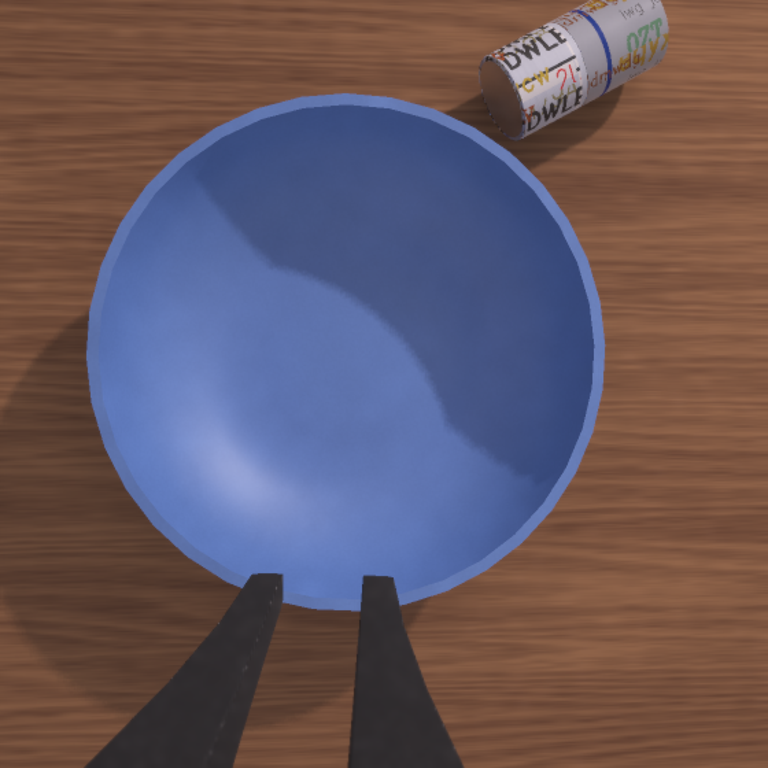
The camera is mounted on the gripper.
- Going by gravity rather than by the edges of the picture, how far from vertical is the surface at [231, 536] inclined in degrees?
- 29 deg
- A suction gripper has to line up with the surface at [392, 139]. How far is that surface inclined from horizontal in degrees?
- 61 deg
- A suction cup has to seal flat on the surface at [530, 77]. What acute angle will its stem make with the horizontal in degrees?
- 82 deg
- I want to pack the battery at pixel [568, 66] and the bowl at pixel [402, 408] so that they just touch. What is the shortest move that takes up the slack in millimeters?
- 20 millimeters
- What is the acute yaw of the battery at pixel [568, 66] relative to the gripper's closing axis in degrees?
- 31 deg
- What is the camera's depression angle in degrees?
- 86 deg
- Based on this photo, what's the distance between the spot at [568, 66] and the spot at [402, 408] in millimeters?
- 110 millimeters
